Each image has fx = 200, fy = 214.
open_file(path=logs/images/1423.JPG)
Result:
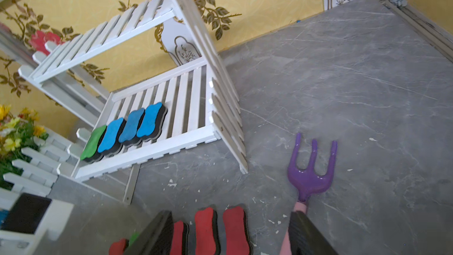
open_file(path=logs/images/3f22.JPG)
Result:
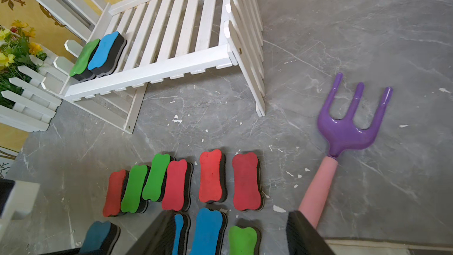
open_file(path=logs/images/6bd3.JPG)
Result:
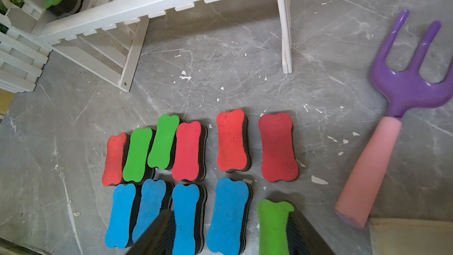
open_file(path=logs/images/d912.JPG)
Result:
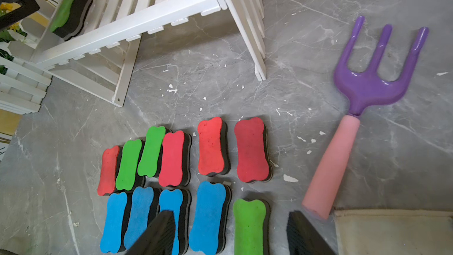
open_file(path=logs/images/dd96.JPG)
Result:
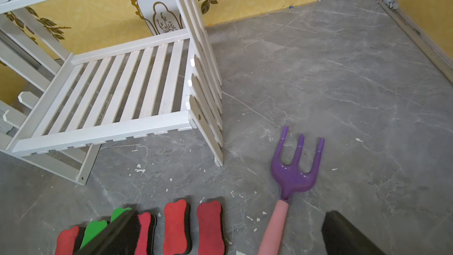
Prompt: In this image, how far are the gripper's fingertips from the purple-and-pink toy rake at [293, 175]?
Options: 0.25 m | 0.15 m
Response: 0.25 m

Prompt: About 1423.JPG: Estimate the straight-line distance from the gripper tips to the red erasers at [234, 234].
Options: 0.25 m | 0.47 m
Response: 0.25 m

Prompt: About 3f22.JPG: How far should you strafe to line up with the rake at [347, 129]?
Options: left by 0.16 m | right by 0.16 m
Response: right by 0.16 m

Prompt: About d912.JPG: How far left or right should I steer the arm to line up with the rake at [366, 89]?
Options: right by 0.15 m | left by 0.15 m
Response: right by 0.15 m

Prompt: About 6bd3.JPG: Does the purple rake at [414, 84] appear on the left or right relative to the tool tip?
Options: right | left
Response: right

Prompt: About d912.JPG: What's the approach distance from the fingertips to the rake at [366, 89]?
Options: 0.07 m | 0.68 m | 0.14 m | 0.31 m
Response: 0.14 m

